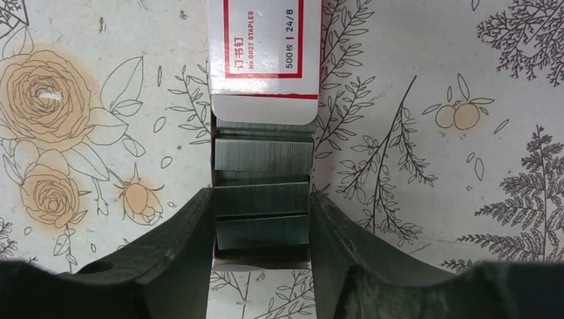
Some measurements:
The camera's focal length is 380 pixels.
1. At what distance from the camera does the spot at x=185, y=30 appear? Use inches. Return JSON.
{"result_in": 5.4}
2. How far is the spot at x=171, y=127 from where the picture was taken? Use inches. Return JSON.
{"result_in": 5.8}
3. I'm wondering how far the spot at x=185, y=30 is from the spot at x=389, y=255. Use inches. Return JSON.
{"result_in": 4.2}
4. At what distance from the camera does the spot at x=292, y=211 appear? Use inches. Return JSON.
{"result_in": 5.7}
